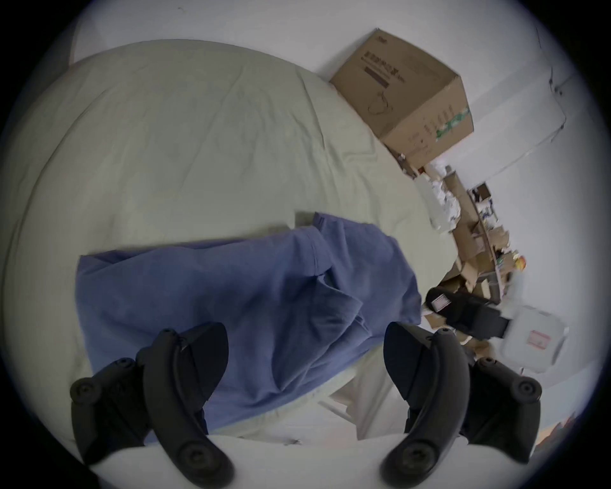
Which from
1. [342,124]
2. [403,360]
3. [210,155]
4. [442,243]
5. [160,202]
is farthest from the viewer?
[442,243]

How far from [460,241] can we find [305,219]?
5.288 ft

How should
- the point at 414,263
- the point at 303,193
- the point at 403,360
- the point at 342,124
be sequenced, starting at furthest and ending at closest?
the point at 342,124 > the point at 414,263 > the point at 303,193 > the point at 403,360

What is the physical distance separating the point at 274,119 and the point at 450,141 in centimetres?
103.5

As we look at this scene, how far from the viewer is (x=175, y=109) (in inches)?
6.61

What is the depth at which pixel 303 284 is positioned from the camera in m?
0.17

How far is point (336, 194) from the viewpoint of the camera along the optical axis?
28.1 cm

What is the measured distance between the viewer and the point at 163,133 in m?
0.15

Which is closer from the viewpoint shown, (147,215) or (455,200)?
(147,215)

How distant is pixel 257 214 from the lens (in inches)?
7.41

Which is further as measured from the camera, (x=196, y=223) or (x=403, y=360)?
(x=196, y=223)

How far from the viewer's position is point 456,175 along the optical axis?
1.18 metres

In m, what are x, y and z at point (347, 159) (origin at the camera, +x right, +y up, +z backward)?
(0.090, 0.185, -0.356)

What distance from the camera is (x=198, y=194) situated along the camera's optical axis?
6.17 inches

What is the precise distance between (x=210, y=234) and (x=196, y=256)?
3.4 centimetres

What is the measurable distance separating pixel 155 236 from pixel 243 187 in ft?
0.35

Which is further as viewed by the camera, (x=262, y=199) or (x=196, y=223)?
(x=262, y=199)

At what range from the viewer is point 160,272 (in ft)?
0.34

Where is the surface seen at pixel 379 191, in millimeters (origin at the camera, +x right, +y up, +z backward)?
(170, 125, -386)

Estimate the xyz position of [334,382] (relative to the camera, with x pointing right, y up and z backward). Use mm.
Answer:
(33, -156, -166)

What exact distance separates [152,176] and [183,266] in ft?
0.36

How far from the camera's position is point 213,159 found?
179mm

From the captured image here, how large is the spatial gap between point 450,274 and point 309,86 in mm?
1379
